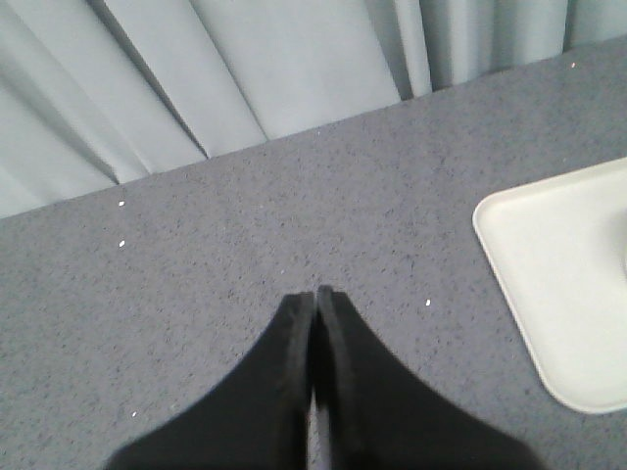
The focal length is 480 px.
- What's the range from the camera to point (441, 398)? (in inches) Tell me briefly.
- That's 2.8 inches.
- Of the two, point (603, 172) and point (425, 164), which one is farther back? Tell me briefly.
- My answer is point (425, 164).
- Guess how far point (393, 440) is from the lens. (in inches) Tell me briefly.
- I'd estimate 2.3 inches.
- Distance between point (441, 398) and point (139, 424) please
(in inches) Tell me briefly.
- Somewhere around 17.8 inches.
